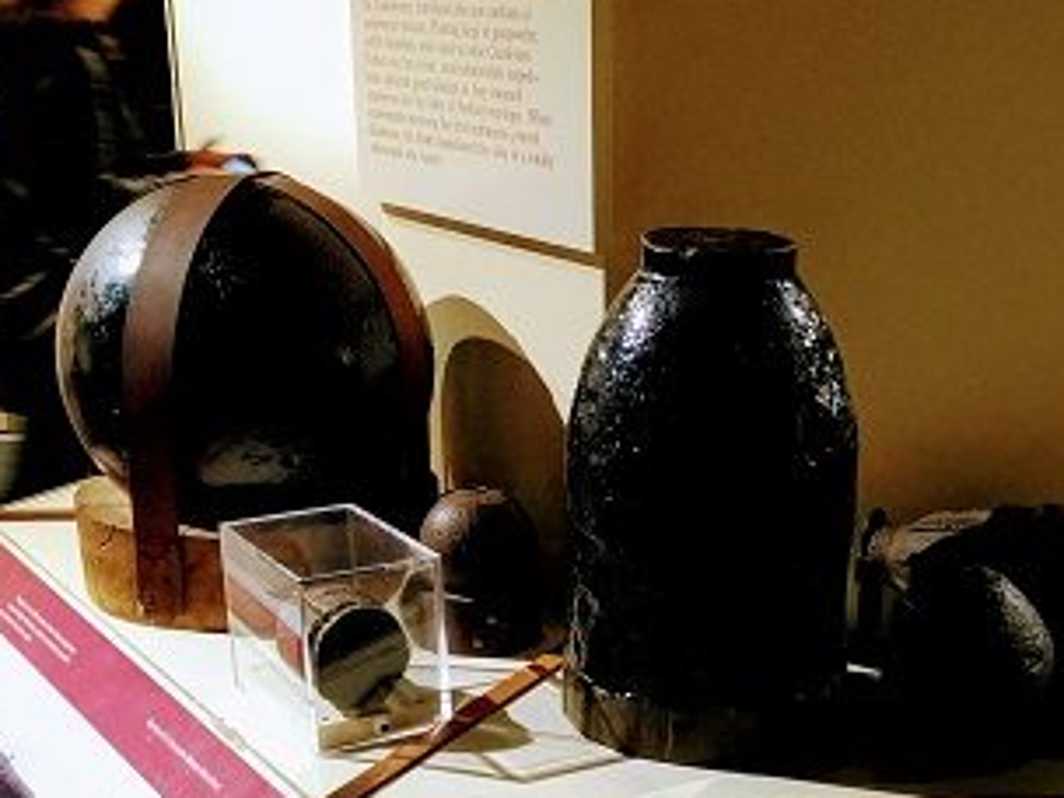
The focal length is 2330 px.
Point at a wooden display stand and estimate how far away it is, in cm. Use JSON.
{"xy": [124, 561], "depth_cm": 222.0}
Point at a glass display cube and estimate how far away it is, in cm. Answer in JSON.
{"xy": [337, 624], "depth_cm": 192.1}
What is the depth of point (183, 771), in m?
1.917
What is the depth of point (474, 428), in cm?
236.8
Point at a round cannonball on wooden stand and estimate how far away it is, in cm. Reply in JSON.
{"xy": [236, 383], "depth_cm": 210.6}
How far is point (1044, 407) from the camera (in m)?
2.233
